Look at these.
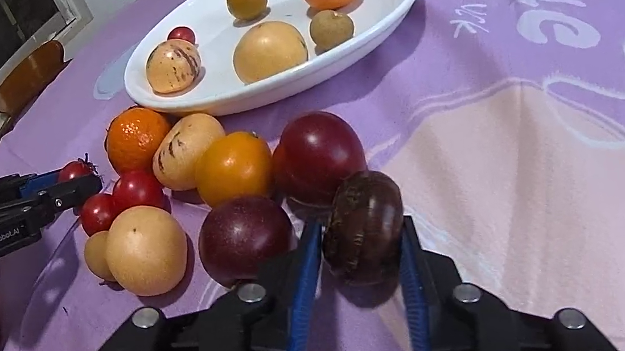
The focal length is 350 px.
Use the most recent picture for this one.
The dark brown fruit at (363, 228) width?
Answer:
A gripper closing on the dark brown fruit at (363, 228) needs an opening of about 25 millimetres.
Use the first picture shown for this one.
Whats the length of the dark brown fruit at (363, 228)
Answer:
Measured along its longest side, the dark brown fruit at (363, 228) is about 39 millimetres.
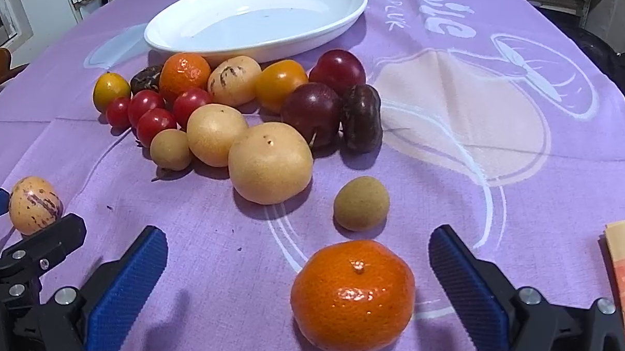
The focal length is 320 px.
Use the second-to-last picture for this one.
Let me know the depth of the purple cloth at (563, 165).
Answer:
In camera coordinates, the purple cloth at (563, 165) has a depth of 141 millimetres.
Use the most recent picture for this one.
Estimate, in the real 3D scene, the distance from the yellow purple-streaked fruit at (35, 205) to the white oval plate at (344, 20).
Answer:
A string stretched from the yellow purple-streaked fruit at (35, 205) to the white oval plate at (344, 20) would measure 287 millimetres.
